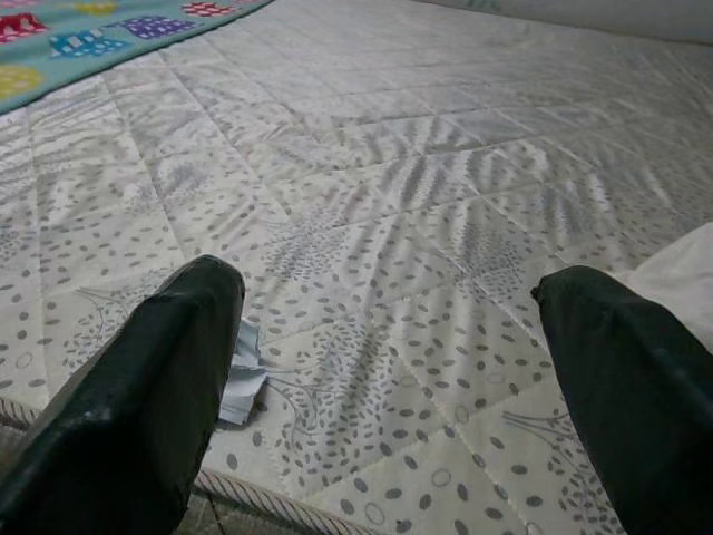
Operator: Camera distance of point x=207, y=39? Answer in a sentence.
Robot: Looking through the camera, point x=207, y=39 is about 82.7 centimeters away.
Operator: Find the real distance, not the image one, between the scrap at x=240, y=378 and point x=98, y=66. Answer in a sentence.
Robot: The estimated distance from point x=98, y=66 to the scrap at x=240, y=378 is 61.9 centimeters.
Operator: Which is the more faraway one, point x=476, y=388 or point x=85, y=203? Answer in a sentence.
Robot: Comparing how far point x=476, y=388 and point x=85, y=203 are from the camera, the farther is point x=85, y=203.
